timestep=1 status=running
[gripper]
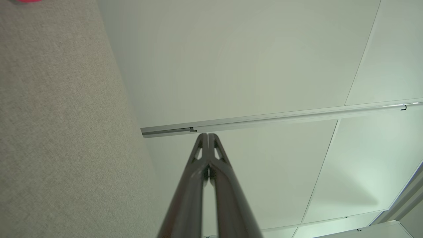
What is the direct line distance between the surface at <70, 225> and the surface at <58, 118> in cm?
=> 12.1
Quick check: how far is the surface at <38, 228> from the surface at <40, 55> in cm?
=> 16.9
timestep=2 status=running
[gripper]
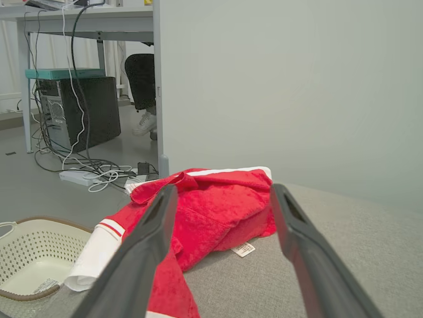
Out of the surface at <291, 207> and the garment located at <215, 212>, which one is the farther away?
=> garment located at <215, 212>
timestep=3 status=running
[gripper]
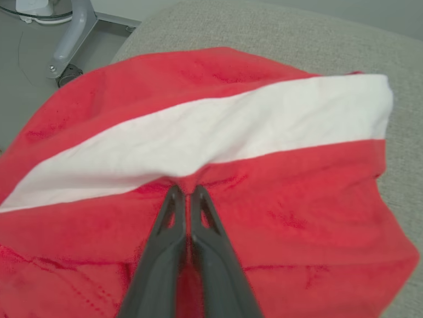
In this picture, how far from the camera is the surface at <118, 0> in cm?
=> 58.0
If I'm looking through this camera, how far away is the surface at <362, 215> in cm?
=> 13.2
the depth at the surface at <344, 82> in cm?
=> 13.3
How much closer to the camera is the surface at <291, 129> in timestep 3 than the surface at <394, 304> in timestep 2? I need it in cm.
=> 10.1
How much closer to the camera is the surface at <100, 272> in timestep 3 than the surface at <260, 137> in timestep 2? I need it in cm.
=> 66.3
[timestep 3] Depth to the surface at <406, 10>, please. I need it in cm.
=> 44.5
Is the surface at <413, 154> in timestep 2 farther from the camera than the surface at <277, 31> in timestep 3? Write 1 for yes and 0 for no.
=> 1
